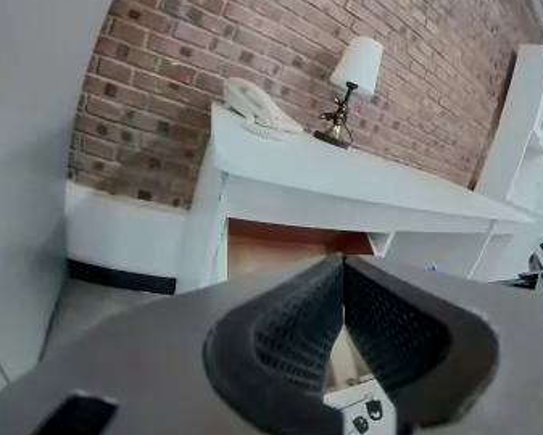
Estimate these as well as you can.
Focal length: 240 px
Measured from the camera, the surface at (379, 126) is 92.0 cm away.
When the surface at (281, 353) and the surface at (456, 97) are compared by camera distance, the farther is the surface at (456, 97).
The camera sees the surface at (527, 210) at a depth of 97.0 cm.
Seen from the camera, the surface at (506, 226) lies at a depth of 64.4 cm.
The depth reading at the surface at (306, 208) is 34.0 cm.
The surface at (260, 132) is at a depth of 41.3 cm.
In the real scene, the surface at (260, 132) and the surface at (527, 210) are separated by 161.0 cm, point to point.
